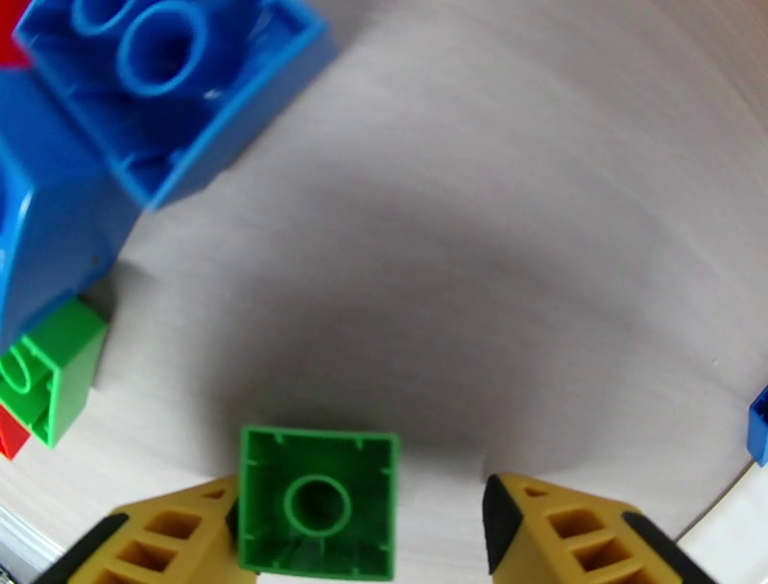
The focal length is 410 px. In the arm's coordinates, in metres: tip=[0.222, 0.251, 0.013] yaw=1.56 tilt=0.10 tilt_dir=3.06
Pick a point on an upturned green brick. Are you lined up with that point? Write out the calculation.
Upturned green brick: at (320, 502)
Spot straight below the gripper: (390, 483)
Error right in the image ≈ -0.015 m
Error up in the image ≈ 0.011 m, after correcting for the viewing angle (in raw pixels, the point is below the landing spot)
Image right, in the arm's axes = (cos(yaw), sin(yaw)) = (cos(1.56), sin(1.56)) = (0.011, 1.000)
Image up, in the arm's axes = (-sin(yaw), cos(yaw)) = (-1.000, 0.011)
Move = error right * image right + error up * image up = -0.015 * (0.011, 1.000) + 0.011 * (-1.000, 0.011) = (-0.011, -0.015) m
New position = tip + move = (0.222, 0.251) + (-0.011, -0.015) = (0.211, 0.236) m
Distance to move = sqrt((-0.011)^2 + (-0.015)^2) = 0.019 m
Lined up (within 0.02 m)? 0.019 < 0.02, so yes
